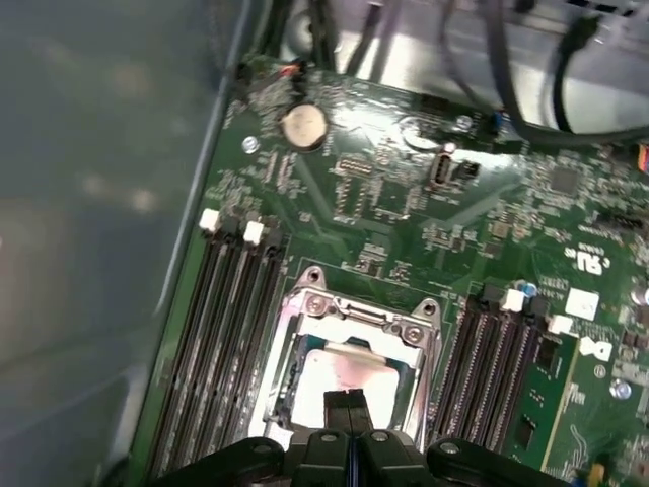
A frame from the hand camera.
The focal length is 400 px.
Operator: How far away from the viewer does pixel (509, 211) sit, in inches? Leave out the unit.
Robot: 7.3
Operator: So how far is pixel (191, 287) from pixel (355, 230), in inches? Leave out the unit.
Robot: 3.3
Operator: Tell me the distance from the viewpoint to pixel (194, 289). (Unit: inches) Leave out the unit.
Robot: 7.5
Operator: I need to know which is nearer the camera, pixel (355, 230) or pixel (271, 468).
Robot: pixel (271, 468)
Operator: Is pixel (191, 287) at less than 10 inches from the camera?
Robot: Yes
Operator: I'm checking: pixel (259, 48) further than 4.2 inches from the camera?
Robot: Yes
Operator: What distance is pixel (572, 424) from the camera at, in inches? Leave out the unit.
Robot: 7.2
